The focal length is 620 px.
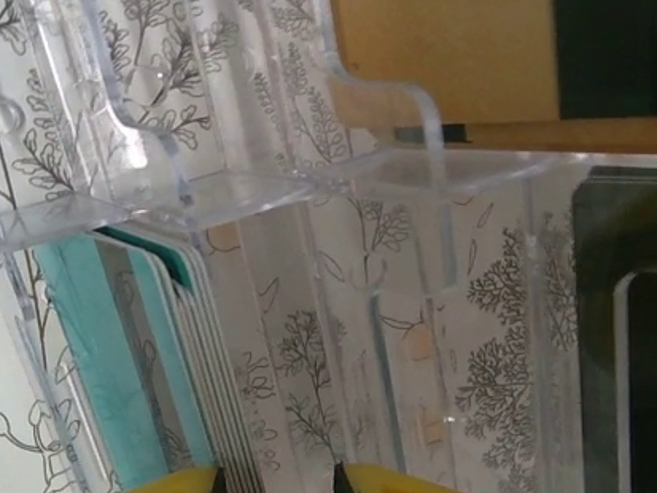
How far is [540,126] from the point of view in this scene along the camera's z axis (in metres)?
0.070

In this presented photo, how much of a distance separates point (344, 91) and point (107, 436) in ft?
0.312

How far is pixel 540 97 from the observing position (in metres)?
0.069

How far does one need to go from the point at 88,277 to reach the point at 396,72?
0.239ft

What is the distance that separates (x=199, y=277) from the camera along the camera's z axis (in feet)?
0.277

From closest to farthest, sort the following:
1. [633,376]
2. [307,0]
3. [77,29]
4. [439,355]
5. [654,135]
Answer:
[654,135]
[633,376]
[77,29]
[307,0]
[439,355]

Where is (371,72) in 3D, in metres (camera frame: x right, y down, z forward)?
(0.005, -0.023, 0.082)

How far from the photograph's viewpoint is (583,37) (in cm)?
6.4

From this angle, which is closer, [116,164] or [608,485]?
[608,485]

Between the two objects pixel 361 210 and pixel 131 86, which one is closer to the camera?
pixel 131 86

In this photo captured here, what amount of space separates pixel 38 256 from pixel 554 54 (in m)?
0.101

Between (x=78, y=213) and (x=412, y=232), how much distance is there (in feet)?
0.277

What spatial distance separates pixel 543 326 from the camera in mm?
196

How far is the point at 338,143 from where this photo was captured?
0.490 ft

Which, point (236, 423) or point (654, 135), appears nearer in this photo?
point (654, 135)

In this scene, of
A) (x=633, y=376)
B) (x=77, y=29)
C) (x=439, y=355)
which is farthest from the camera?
(x=439, y=355)

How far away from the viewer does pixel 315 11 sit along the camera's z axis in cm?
14.1

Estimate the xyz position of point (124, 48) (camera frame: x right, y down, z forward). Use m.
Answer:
(-0.041, -0.040, 0.122)

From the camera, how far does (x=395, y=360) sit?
0.565 ft

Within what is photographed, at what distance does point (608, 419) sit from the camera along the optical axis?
0.313ft

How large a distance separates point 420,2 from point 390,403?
0.409 feet

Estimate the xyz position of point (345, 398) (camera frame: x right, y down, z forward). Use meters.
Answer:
(0.004, 0.041, 0.168)

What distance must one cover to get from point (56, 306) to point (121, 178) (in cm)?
3.0
